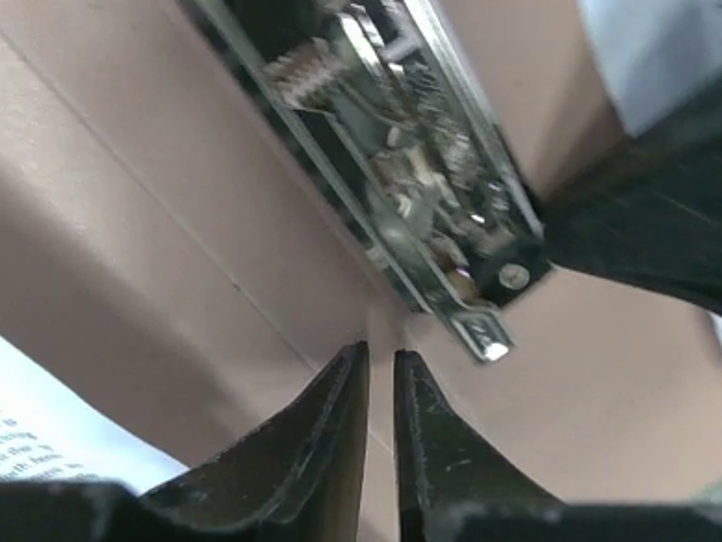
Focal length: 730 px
By my estimate, point (x=154, y=361) is 5.6 in from the camera.
In this image, the depth of point (x=648, y=418) is roughly 7.4 in.
The camera is separated from point (x=455, y=394) by 6.5 in.
The image puts point (x=305, y=253) at a depth of 5.4 in.
The image puts point (x=552, y=297) at a depth of 6.2 in.
Point (x=32, y=251) appears at a camera distance of 4.9 in.
In this image, the depth of point (x=583, y=279) is roughly 6.2 in.
